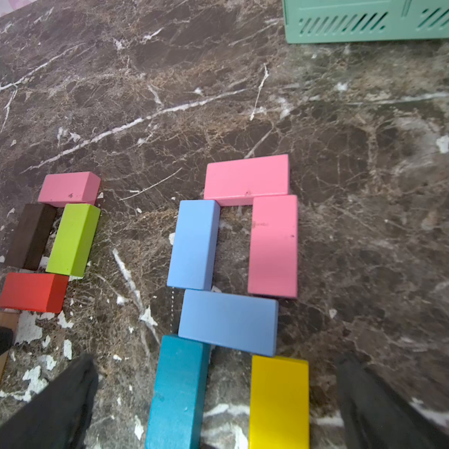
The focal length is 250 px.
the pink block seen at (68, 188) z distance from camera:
24.3 cm
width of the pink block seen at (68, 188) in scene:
3.1 cm
